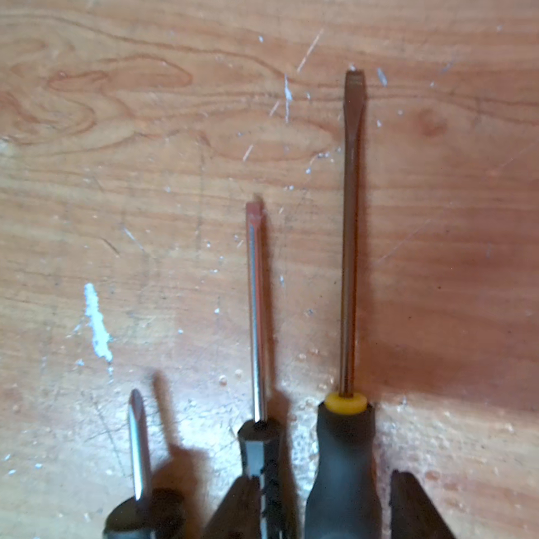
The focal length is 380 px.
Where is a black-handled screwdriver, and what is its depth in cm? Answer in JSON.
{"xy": [143, 524], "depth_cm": 12.4}
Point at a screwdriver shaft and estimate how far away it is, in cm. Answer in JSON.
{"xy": [255, 204], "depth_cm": 12.5}
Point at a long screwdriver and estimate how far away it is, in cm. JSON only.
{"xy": [341, 535], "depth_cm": 11.2}
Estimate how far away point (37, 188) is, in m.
0.137
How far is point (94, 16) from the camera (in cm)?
12.7
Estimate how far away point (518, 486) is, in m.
0.127
